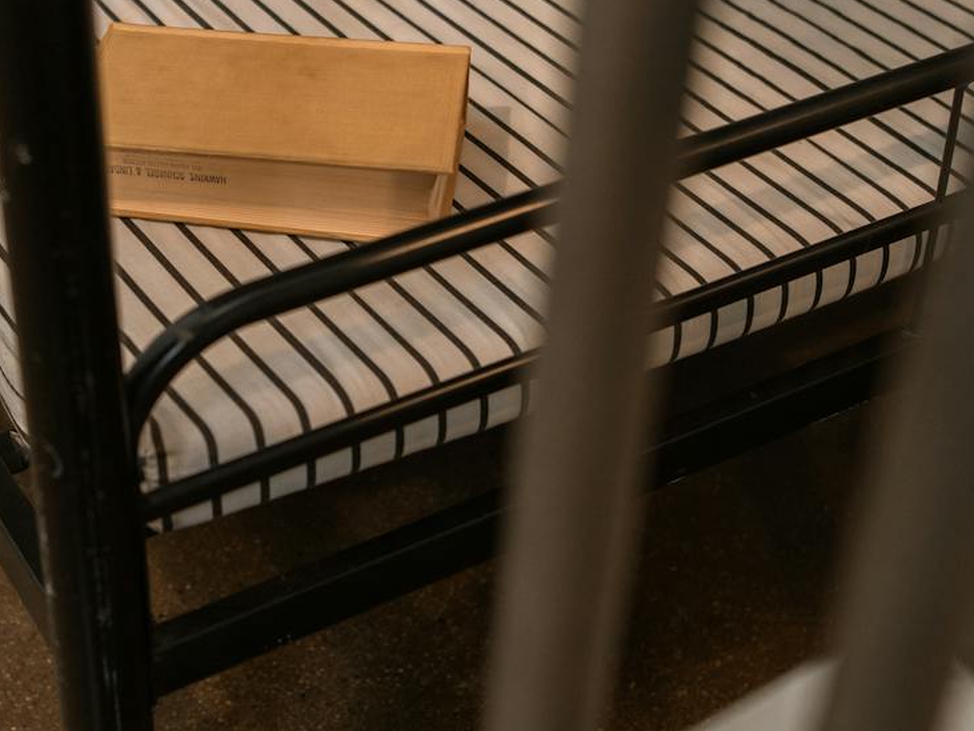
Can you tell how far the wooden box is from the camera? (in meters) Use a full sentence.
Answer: Relative to the camera, the wooden box sits at a depth of 1.57 m.
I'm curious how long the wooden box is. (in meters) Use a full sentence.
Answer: The longest measurement of the wooden box is around 0.25 m.
